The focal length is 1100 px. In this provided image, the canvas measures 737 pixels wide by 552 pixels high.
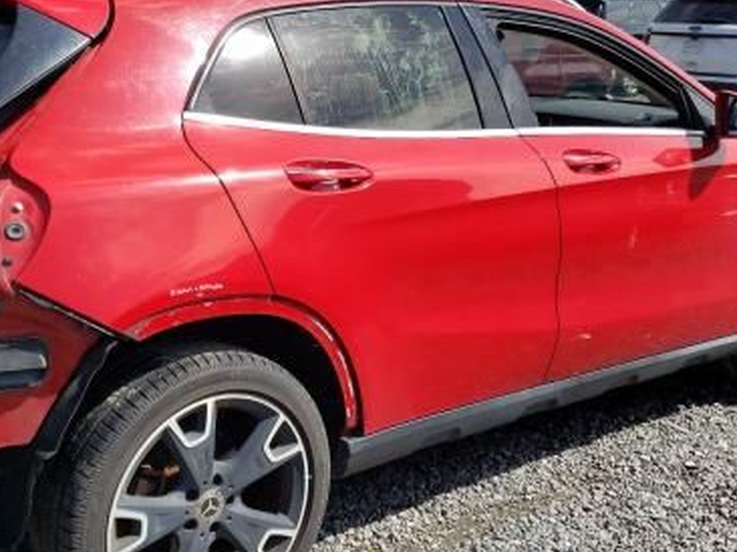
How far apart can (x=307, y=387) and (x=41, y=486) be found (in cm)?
85

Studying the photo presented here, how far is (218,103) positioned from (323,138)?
334 millimetres

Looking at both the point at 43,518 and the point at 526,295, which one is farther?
the point at 526,295

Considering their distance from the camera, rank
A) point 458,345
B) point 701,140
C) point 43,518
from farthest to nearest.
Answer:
point 701,140
point 458,345
point 43,518

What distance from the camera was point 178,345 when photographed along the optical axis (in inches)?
111

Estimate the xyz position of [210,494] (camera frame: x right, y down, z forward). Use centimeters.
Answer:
(-42, 58, 289)

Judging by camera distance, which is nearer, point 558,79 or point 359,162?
point 359,162

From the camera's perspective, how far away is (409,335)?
130 inches

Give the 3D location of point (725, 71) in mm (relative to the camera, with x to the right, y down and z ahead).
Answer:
(4025, -2311, 12798)

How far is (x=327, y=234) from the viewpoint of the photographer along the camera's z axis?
9.88ft

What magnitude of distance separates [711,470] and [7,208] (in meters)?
2.91

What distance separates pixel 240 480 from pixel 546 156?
1.52 meters

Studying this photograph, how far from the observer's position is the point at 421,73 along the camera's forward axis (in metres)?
3.47

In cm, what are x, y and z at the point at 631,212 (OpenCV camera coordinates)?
(92, -22, 393)

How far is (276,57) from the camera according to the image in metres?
3.09

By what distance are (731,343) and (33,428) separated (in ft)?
9.95

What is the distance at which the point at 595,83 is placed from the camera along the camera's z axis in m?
4.38

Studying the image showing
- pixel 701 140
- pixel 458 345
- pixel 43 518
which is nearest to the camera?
pixel 43 518

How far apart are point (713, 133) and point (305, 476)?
224 centimetres

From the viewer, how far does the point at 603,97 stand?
444 centimetres

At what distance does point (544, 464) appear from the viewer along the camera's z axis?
4223 millimetres

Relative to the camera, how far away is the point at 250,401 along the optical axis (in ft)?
9.57

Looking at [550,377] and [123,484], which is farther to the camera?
[550,377]
